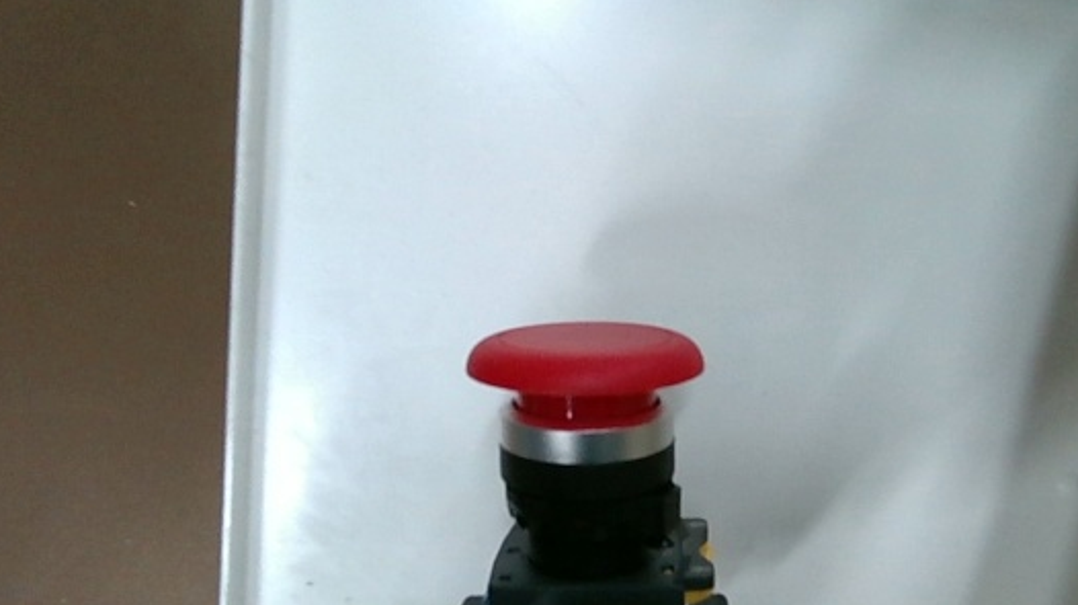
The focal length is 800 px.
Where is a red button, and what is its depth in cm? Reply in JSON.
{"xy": [585, 374], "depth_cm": 13.4}
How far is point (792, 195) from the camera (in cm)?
22.0
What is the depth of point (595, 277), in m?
0.225
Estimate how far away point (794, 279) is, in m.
0.226
